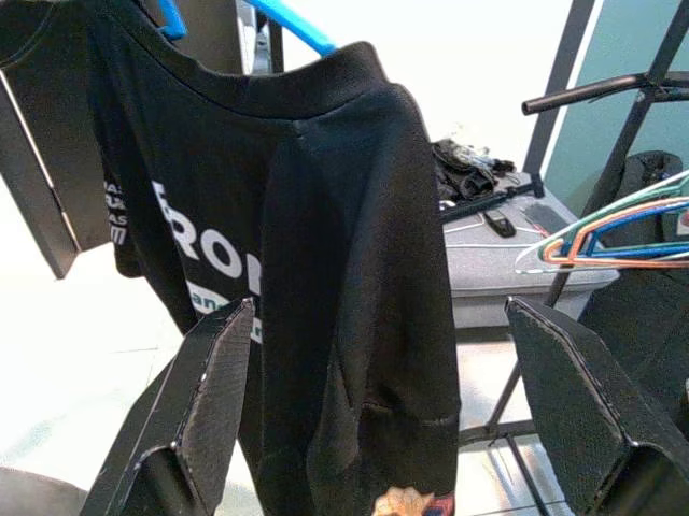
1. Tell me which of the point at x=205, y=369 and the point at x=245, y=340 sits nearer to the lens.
the point at x=205, y=369
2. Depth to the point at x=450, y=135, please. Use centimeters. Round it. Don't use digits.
one hundred nine centimetres
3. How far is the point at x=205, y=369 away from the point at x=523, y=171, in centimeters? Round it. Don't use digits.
one hundred thirty-seven centimetres
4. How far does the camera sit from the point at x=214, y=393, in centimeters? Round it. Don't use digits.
eight centimetres
